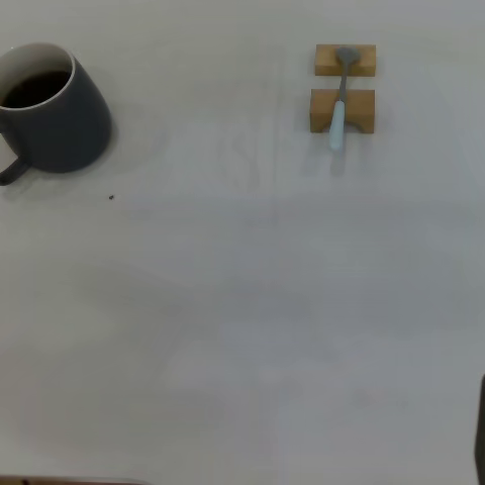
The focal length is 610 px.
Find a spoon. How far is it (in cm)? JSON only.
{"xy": [349, 56], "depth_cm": 62.6}
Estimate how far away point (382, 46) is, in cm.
64.8
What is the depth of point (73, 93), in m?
0.524
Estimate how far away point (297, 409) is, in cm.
46.1
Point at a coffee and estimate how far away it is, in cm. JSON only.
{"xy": [38, 88], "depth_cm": 56.4}
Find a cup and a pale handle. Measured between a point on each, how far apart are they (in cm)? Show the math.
Cup: at (55, 113), depth ≈ 51.6 cm
Pale handle: at (340, 108), depth ≈ 56.0 cm
Difference across the image ≈ 23.9 cm
Depth difference = 56.0 - 51.6 = 4.4 cm
Straight-line distance = √(difference across the image² + depth difference²) = √(23.9² + 4.4²) = 24.3 cm
